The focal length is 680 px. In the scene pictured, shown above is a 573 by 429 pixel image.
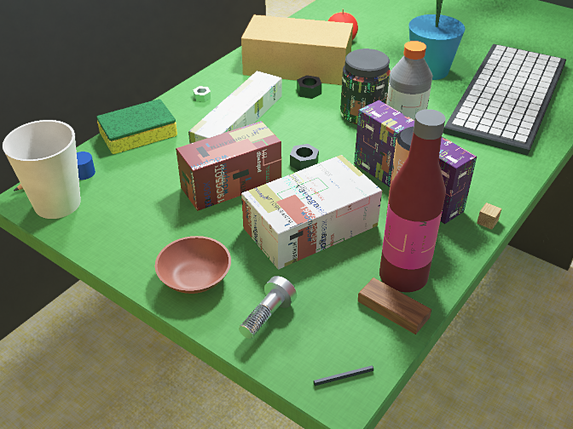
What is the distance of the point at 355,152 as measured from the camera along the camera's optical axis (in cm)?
100.1

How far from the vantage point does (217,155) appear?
91.3 centimetres

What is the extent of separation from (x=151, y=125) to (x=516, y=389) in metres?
0.989

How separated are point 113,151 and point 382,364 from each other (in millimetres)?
529

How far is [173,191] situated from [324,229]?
24.3 cm

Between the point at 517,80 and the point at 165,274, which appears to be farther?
the point at 517,80

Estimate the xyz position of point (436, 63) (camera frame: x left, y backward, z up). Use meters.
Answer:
(-0.255, -1.166, 0.257)

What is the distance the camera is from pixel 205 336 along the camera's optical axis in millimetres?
774

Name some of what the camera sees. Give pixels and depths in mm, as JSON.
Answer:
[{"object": "nut", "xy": [309, 87], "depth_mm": 1139}, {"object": "box", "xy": [240, 107], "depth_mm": 1062}, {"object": "cup", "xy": [48, 174], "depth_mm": 862}, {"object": "block", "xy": [489, 215], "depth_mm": 900}]

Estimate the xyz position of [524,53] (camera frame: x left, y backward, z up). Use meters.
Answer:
(-0.425, -1.230, 0.288)

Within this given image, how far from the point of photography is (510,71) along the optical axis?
1184 mm

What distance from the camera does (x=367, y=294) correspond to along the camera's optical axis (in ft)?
2.630

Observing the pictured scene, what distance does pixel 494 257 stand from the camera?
0.887 meters

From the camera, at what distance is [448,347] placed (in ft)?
5.186

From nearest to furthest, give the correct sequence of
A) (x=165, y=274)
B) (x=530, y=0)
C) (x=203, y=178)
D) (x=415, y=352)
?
(x=415, y=352), (x=165, y=274), (x=203, y=178), (x=530, y=0)

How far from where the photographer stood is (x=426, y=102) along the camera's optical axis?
101.7 centimetres

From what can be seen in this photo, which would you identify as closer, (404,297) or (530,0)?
(404,297)

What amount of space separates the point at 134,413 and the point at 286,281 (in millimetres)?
811
